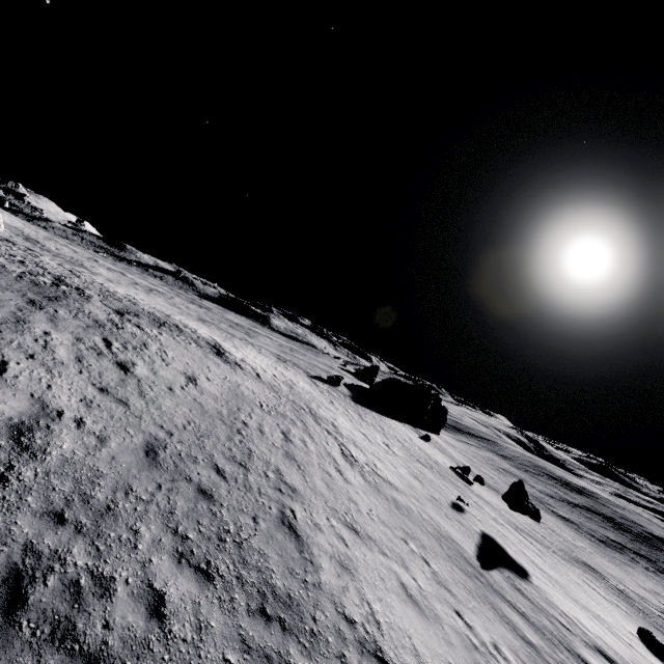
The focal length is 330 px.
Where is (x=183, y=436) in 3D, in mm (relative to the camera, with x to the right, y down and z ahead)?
(-4558, 3192, 10164)

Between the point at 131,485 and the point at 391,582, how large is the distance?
299 inches

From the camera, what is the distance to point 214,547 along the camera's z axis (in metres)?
7.07

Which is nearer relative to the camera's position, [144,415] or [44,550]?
[44,550]

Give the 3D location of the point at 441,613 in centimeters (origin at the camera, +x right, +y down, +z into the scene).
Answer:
(320, 823, 970)

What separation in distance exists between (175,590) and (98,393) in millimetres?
6362

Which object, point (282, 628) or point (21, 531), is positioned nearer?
point (21, 531)

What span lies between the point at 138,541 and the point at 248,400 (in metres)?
10.2

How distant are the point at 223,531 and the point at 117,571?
237cm

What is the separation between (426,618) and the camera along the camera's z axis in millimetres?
9047

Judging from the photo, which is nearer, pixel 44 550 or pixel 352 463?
pixel 44 550

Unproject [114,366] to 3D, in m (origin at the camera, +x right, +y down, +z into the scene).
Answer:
(-7.76, 1.24, 11.85)

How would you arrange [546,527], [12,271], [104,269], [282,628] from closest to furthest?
1. [282,628]
2. [12,271]
3. [546,527]
4. [104,269]

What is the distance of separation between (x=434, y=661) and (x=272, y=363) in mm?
27356

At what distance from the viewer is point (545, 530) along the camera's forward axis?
40094mm

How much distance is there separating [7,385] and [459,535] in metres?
20.0

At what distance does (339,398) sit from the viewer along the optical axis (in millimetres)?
34625

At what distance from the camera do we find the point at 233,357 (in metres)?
24.8

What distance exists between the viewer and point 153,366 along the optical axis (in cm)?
1378

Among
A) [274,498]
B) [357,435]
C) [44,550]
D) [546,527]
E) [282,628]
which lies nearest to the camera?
[44,550]

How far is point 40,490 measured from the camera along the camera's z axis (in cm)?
616

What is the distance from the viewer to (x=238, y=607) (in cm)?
616

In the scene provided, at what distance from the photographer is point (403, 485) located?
65.0 feet
